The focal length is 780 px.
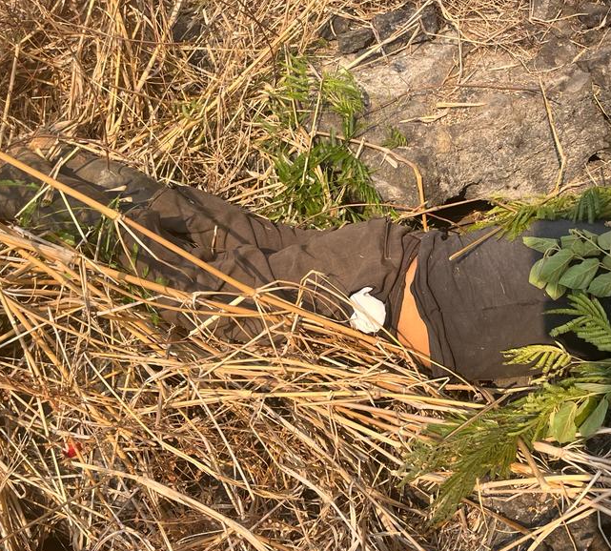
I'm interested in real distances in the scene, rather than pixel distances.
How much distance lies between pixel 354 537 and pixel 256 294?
2.29ft

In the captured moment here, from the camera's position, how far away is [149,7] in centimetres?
312

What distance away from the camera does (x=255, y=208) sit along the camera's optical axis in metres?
3.01

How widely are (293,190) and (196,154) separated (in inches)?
16.4

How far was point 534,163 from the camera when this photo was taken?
9.71ft

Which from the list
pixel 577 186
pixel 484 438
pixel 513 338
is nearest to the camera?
pixel 484 438

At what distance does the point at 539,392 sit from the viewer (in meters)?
2.04

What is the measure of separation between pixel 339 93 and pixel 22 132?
1.18 m

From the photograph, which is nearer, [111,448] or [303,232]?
[111,448]

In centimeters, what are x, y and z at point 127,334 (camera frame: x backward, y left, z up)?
(-226, 51, -17)

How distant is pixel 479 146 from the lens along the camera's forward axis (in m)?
2.95

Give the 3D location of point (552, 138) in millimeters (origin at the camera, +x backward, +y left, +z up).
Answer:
(-2943, -950, 527)

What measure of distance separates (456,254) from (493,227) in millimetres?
236

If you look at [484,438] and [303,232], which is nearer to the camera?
[484,438]

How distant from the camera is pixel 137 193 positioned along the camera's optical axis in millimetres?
2478

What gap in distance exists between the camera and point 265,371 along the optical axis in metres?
2.18

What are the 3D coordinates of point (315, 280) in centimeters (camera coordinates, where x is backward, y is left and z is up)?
(-237, -3, -2)

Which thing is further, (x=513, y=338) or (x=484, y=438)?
(x=513, y=338)

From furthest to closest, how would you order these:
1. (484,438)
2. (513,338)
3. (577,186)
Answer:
(577,186) → (513,338) → (484,438)

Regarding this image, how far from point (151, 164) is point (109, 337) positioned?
0.91 meters

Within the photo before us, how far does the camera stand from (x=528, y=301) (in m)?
2.23

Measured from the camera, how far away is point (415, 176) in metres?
2.95

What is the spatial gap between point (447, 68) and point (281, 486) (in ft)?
5.94
